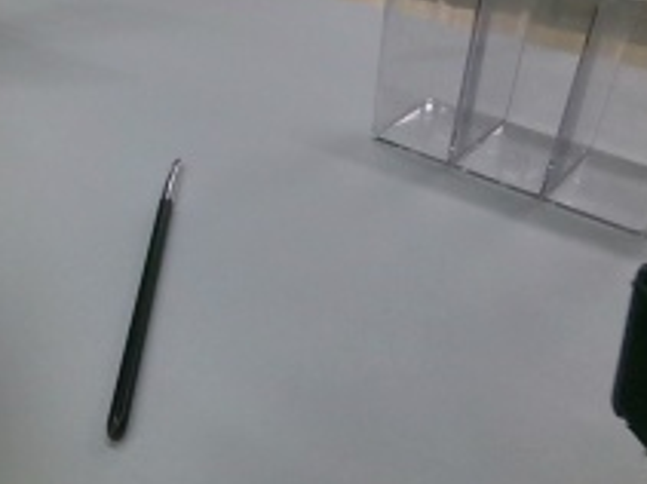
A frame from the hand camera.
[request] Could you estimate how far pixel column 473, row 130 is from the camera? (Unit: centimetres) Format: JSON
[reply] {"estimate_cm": 28.8}
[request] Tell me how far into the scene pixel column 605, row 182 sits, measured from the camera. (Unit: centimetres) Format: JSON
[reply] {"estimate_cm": 26.7}
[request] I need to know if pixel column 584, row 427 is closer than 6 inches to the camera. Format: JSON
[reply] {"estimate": false}
